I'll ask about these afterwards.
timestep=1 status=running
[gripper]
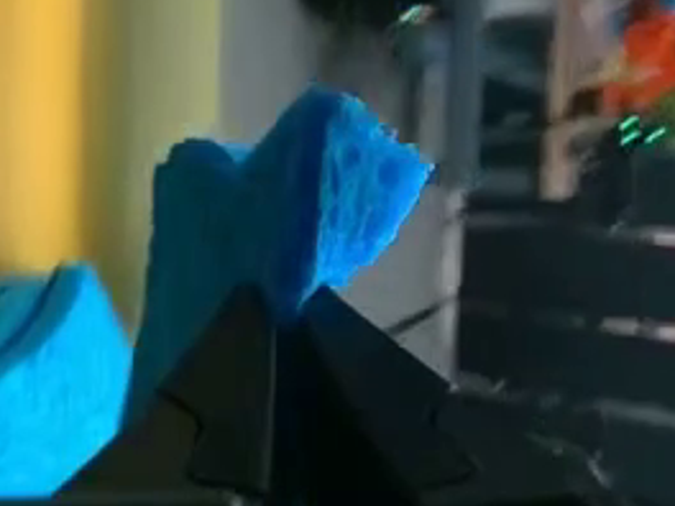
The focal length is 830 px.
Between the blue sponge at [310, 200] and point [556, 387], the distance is 3.94 meters.
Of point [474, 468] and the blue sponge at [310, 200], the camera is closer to point [474, 468].
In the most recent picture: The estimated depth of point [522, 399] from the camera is 3.92 meters.
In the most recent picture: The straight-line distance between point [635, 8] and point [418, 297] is 1.55 meters.
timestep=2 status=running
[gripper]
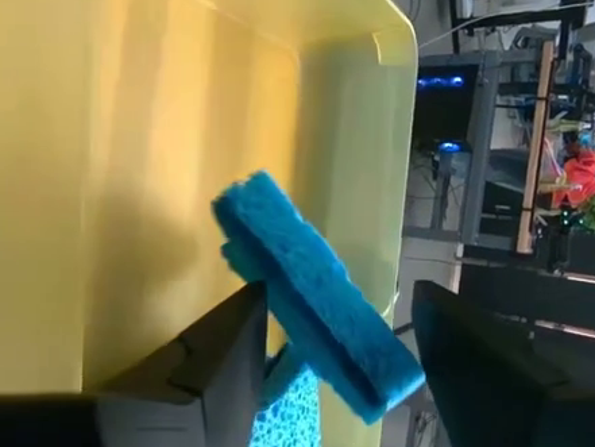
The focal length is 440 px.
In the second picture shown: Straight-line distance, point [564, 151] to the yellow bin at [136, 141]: 3.08 meters.
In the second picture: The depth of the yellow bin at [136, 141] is 0.16 meters.
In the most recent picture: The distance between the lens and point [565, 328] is 3.29 meters.
